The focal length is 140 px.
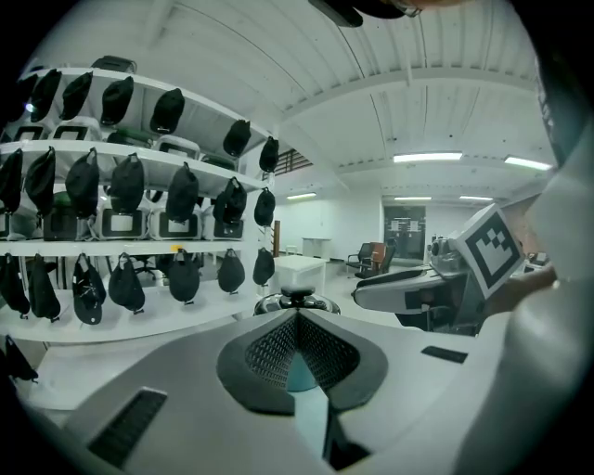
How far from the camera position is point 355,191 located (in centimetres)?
394.4

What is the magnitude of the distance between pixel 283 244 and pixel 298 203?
5.224 feet

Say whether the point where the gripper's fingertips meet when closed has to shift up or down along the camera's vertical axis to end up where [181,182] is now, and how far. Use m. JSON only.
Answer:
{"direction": "up", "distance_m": 0.296}

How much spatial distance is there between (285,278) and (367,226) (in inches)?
129.32

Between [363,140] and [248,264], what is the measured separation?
110.27 inches

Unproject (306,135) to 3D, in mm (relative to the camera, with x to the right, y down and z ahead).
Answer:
(210, -1865, 2177)

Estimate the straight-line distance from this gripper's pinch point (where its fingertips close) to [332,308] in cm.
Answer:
34.0

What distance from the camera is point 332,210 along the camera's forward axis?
4.294m

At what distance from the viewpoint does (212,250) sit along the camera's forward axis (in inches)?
26.94

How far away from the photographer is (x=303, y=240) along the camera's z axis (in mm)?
4502

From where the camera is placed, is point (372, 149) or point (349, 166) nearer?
point (372, 149)

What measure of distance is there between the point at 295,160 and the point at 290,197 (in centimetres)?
137.0

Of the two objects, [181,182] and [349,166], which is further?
[349,166]

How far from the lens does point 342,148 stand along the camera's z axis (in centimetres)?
248.8

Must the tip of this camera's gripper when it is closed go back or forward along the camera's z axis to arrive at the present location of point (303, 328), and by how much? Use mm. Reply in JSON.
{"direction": "back", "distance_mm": 21}

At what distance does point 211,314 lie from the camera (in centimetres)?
69.3

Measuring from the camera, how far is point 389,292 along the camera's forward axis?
11.8cm

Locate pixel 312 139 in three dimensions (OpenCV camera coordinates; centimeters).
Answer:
(32.3, -187.2, 228.6)

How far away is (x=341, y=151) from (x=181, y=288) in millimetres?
3272

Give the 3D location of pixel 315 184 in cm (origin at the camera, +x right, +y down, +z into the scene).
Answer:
(64.5, -179.4, 431.4)

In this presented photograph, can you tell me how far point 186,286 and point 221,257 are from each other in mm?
3749

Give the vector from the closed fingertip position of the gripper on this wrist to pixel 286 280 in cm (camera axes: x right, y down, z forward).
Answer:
(-10.0, 37.9, 134.0)

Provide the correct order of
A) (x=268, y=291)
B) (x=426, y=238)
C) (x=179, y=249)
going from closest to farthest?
(x=179, y=249) < (x=268, y=291) < (x=426, y=238)

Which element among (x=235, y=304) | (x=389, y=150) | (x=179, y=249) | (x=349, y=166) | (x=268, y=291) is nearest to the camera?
(x=179, y=249)

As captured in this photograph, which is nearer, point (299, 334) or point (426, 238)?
point (299, 334)

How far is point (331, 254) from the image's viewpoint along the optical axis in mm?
4271

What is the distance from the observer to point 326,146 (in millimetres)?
2451
